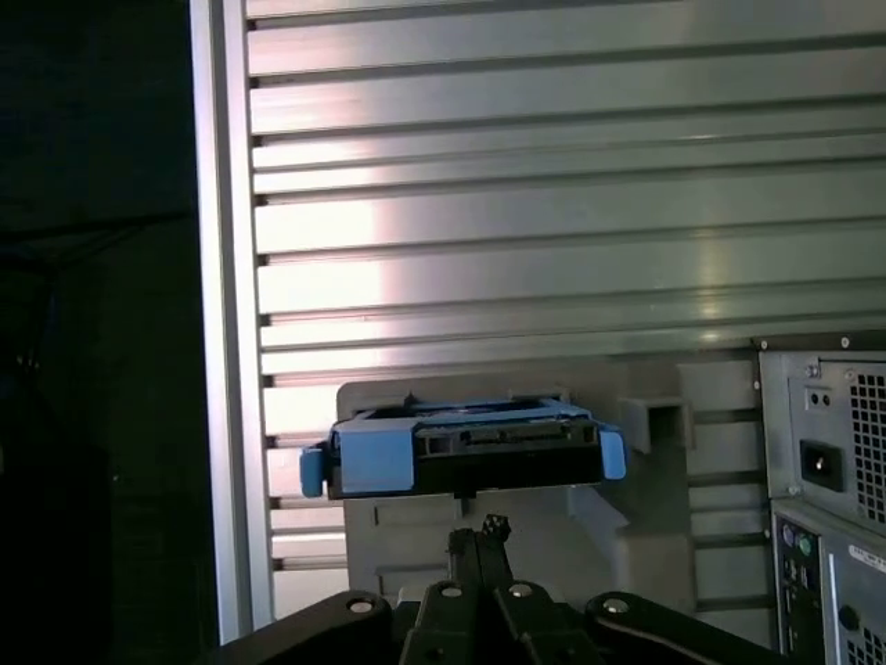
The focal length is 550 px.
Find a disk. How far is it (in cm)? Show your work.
Pixel: (471, 449)
Opposite edges: (305, 448), (623, 448)
Size in pixels = 623 - 305 = 318 px
Physical size ~ 11.3 cm
Depth = focal length * physical size / size in pixels = 550 * 11.3 / 318 = 19.5 cm
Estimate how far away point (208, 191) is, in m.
0.36
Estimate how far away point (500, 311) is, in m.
0.35
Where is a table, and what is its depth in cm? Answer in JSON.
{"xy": [554, 208], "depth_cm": 35.5}
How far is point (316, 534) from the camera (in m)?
0.35
